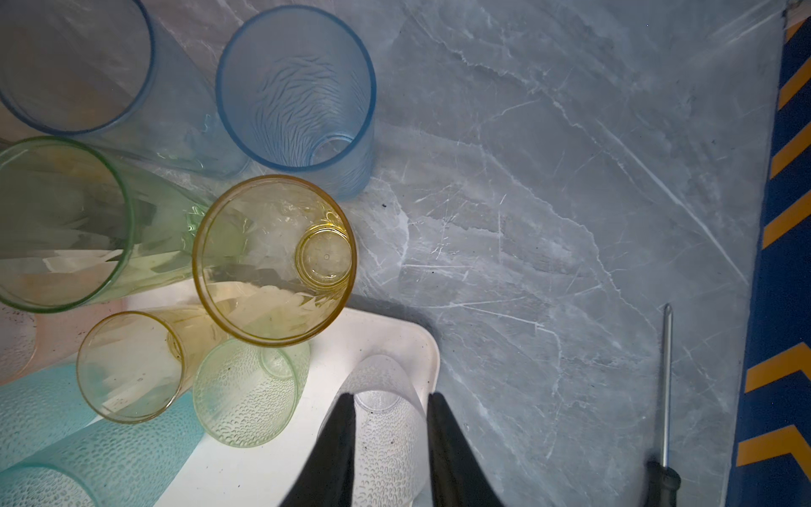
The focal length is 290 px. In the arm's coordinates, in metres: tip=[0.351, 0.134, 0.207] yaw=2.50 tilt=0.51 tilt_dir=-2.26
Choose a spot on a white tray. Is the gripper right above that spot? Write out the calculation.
White tray: pixel (246, 478)
Where the gripper would land: (388, 307)
Offset right in the picture ≈ -0.139 m
Offset up in the picture ≈ -0.151 m
Picture right, in the arm's axes = (cos(yaw), sin(yaw)) = (cos(2.50), sin(2.50)) = (-0.801, 0.598)
Picture up, in the arm's axes = (-sin(yaw), cos(yaw)) = (-0.598, -0.801)
Move = offset right × picture right + offset up × picture up = -0.139 × (-0.801, 0.598) + (-0.151) × (-0.598, -0.801) = (0.202, 0.038) m
New position = tip + move = (0.351, 0.134) + (0.202, 0.038) = (0.553, 0.172) m
Distance to move = √(0.202² + 0.038²) = 0.206 m
Lined up (within 0.02 m)? 0.206 ≥ 0.02, so no
